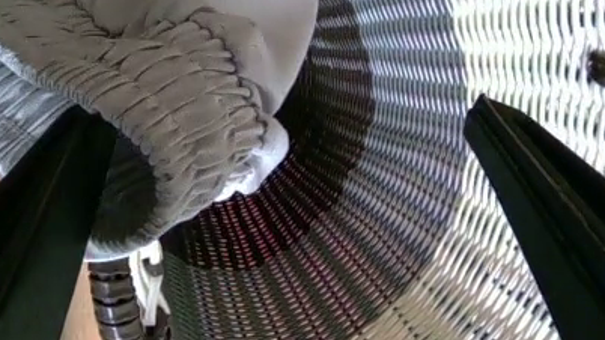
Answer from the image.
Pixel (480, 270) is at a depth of 0.45 m.
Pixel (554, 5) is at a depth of 0.34 m.
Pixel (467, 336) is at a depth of 0.44 m.
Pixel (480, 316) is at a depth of 0.44 m.
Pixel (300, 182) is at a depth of 0.67 m.
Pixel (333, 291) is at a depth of 0.55 m.
